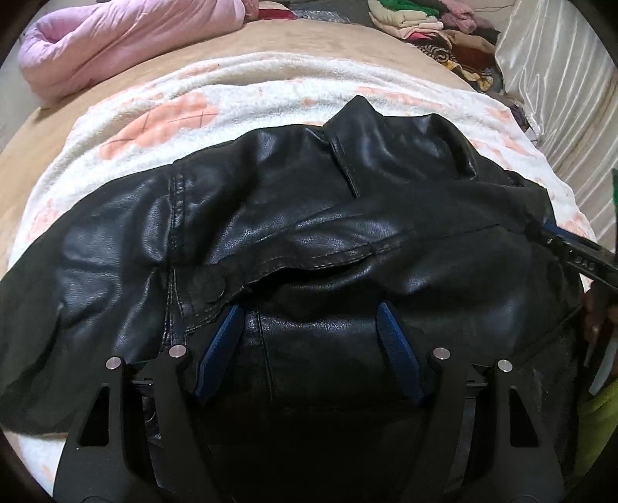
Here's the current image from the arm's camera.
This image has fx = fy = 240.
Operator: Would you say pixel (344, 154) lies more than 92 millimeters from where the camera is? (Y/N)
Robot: Y
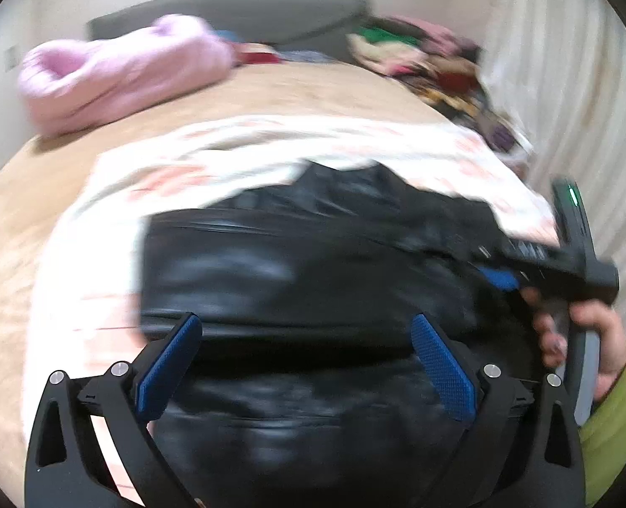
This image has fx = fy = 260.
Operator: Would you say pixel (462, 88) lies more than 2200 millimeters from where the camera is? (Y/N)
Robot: N
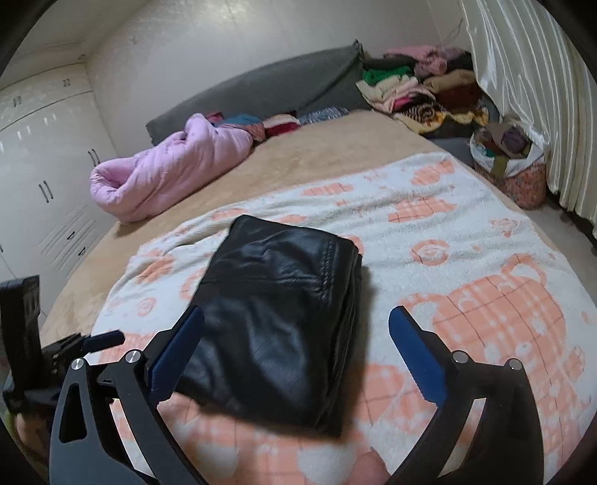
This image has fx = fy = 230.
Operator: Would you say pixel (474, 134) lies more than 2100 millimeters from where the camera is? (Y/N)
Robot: N
